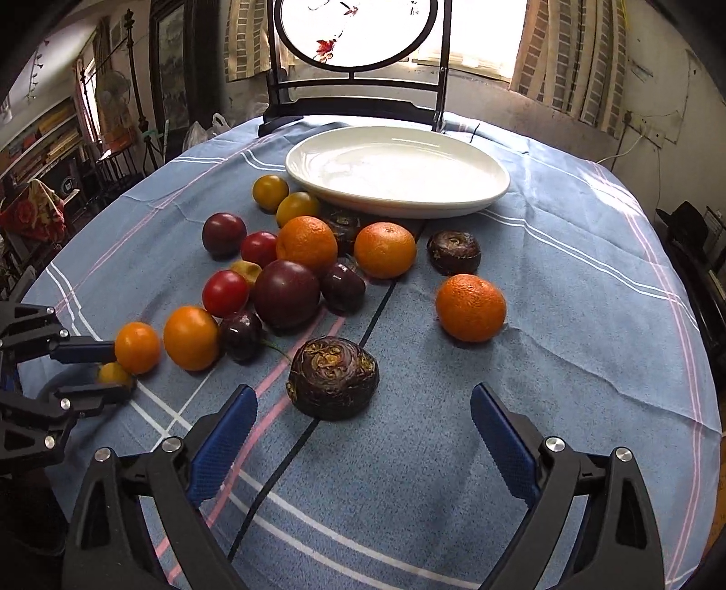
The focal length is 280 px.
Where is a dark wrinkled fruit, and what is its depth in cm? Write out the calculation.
Pixel: (334, 377)
Opposite edges: (291, 367), (374, 390)
Size in pixels = sqrt((374 - 291)**2 + (390 - 367)**2) = 86 px
Real size ~ 4.2 cm
Distance = focal length * real size / size in pixels = 280 * 4.2 / 86 = 13.7 cm
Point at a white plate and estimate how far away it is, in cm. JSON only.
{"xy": [379, 170], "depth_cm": 30.6}
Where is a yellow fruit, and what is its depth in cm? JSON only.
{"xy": [298, 204], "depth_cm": 21.4}
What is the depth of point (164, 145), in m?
1.208
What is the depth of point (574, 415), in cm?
12.6
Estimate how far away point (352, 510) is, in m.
0.103
